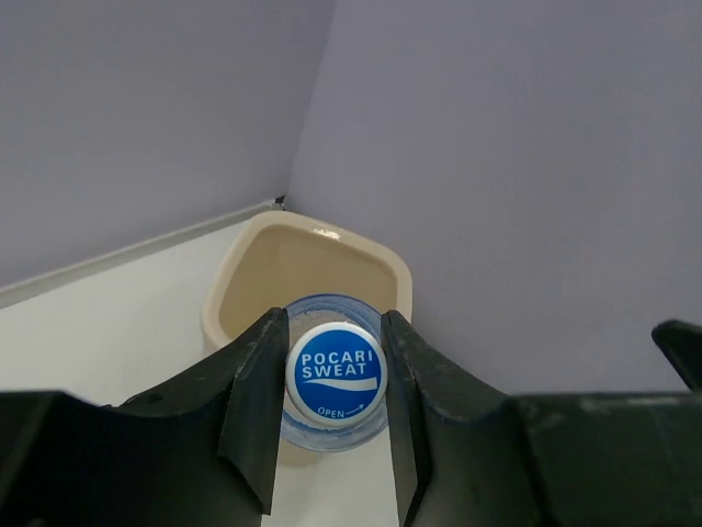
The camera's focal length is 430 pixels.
[INFO] depth of the point at <398, 391> (metres): 0.094
[INFO] closest between the point at <589, 208> and the point at <484, 354>: point at <589, 208>
[INFO] the point at <665, 344> observed depth (metres): 0.209
[INFO] larger camera distance the point at <432, 400> or the point at <440, 36>: point at <440, 36>
